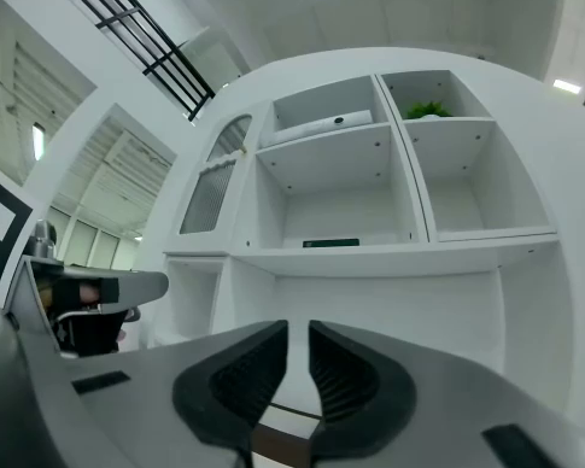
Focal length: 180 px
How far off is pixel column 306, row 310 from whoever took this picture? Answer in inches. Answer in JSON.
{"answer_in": 20}
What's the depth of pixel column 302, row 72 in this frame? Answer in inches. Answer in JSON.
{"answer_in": 50}
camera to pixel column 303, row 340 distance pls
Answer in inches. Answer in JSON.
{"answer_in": 19}
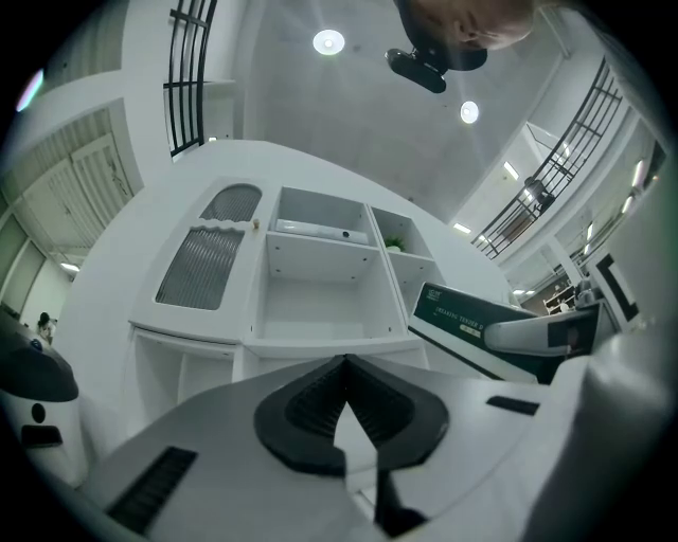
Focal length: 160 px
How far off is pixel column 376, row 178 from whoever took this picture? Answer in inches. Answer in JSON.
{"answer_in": 124}
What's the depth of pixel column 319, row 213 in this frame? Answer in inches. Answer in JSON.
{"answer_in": 29}
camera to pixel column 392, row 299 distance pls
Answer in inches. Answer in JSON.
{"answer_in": 18}
